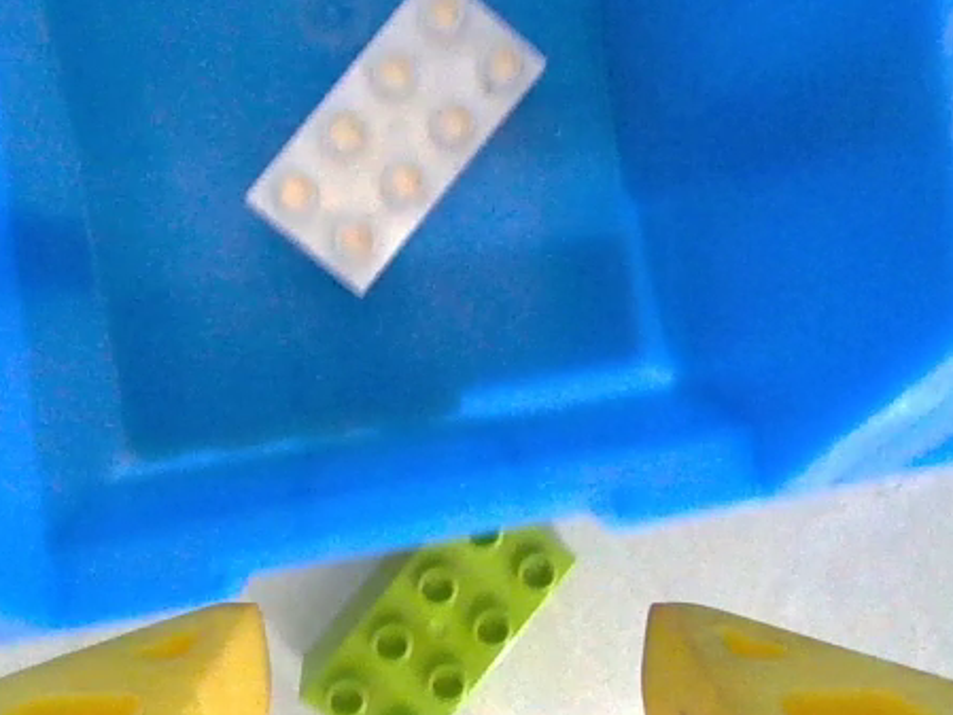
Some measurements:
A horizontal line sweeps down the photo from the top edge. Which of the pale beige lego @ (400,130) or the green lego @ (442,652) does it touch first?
the pale beige lego
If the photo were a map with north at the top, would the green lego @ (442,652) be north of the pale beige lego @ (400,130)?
no
